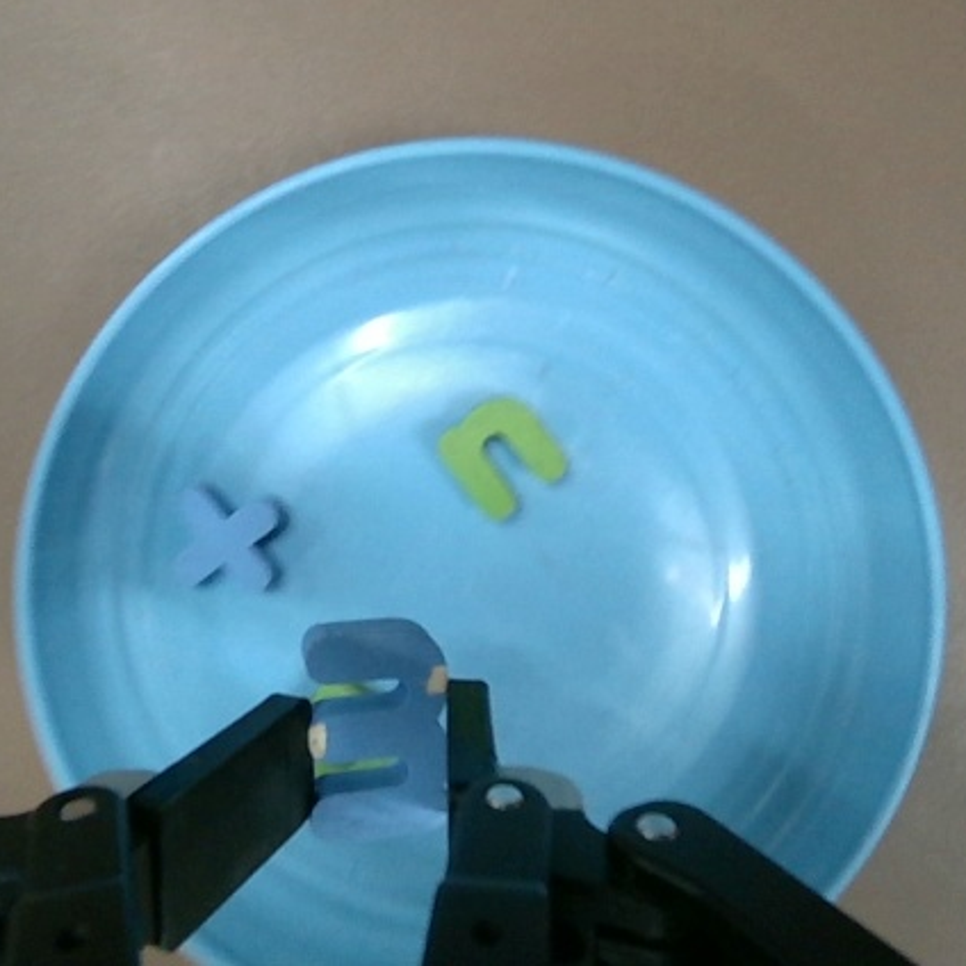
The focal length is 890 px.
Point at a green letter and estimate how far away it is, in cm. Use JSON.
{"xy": [470, 461], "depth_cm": 20.5}
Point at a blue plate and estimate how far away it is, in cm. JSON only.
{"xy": [782, 329], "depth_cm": 19.1}
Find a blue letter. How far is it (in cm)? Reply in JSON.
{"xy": [372, 675], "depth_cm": 15.2}
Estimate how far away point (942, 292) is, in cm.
20.7
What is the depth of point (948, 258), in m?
0.207
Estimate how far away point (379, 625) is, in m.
0.157
